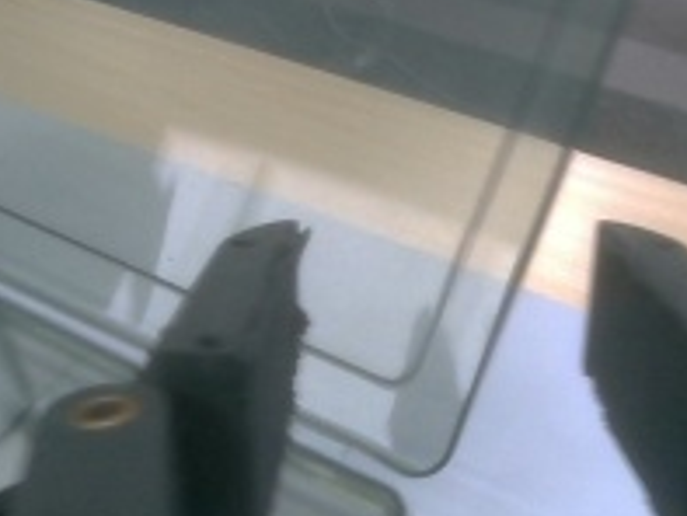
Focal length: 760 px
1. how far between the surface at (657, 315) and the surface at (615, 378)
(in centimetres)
1.2 cm.
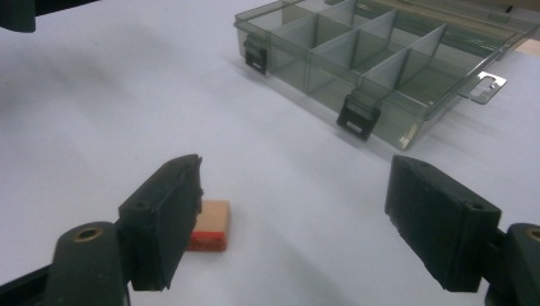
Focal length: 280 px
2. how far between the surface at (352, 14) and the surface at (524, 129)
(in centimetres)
19.4 cm.
